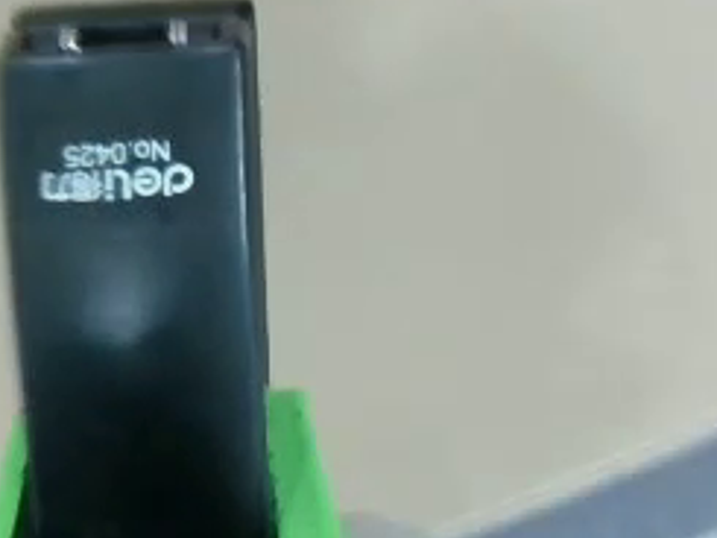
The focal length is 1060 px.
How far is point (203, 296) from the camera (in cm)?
10.9
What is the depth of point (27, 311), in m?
0.11
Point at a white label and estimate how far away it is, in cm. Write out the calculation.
Pixel: (103, 171)
Opposite edges: (45, 169), (194, 169)
Apparent size = 194 - 45 = 149 px
Physical size: about 1.5 cm
Distance from the camera = focal length * physical size / apparent size = 1060 * 1.5 / 149 = 10.7 cm
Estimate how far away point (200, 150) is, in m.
0.11
